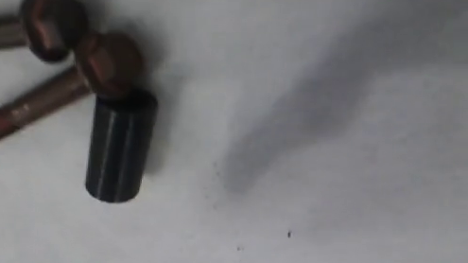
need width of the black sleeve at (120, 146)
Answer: 1.7 cm.
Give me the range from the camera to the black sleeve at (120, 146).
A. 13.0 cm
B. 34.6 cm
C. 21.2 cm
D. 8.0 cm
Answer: A. 13.0 cm
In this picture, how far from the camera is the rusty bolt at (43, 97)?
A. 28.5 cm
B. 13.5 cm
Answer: B. 13.5 cm
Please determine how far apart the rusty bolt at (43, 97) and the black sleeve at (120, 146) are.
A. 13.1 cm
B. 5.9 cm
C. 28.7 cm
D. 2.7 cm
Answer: D. 2.7 cm
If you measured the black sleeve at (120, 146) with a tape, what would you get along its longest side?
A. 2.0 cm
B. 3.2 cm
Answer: B. 3.2 cm
